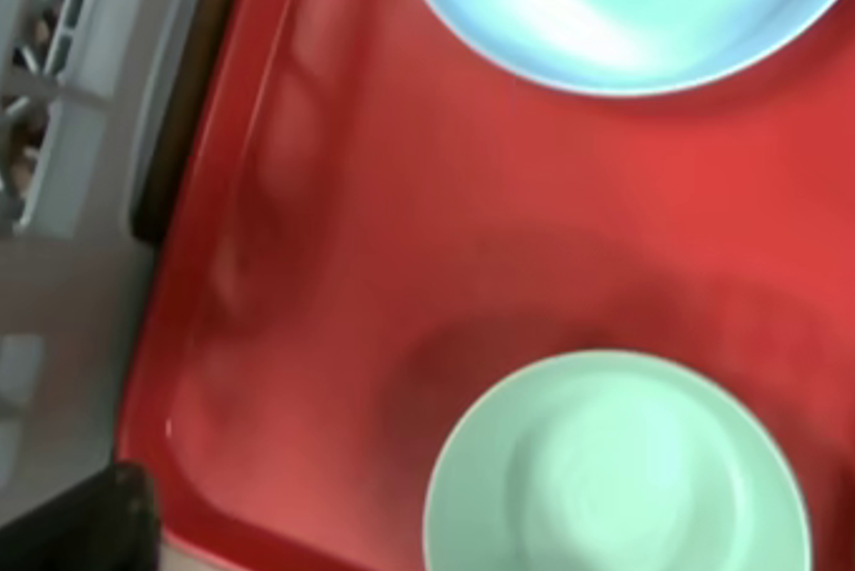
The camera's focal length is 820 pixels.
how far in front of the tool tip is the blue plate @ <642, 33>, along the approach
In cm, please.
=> Roughly 22.8 cm ahead of the tips.
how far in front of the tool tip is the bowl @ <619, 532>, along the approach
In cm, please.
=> Roughly 14.6 cm ahead of the tips.
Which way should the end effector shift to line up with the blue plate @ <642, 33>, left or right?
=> Right.
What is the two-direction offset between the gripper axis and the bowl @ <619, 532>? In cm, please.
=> Shift 3.9 cm to the right and 15.8 cm down.
